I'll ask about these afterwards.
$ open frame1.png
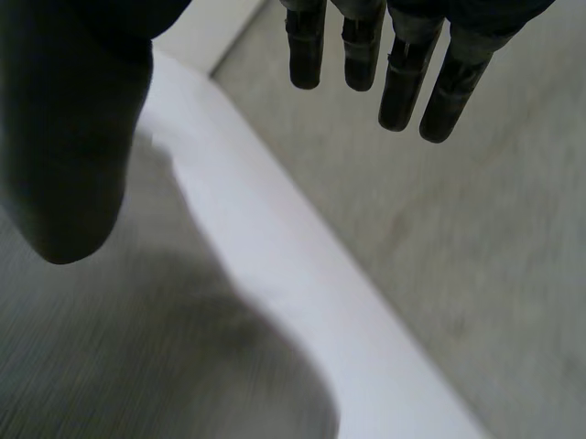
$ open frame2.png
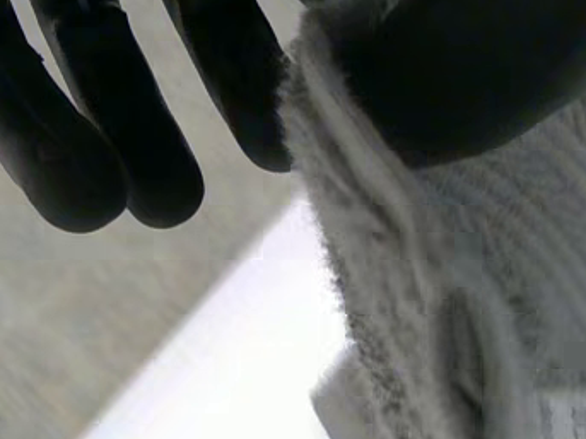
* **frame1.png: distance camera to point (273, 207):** 589 mm
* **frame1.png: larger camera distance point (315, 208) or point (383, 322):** Point (315, 208)
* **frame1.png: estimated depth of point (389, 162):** 645 mm
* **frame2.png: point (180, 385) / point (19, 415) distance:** 188 mm
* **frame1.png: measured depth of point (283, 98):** 784 mm
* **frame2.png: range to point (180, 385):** 593 mm
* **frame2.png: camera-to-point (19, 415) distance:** 652 mm
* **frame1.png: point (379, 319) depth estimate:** 565 mm
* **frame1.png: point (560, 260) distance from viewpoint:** 501 mm
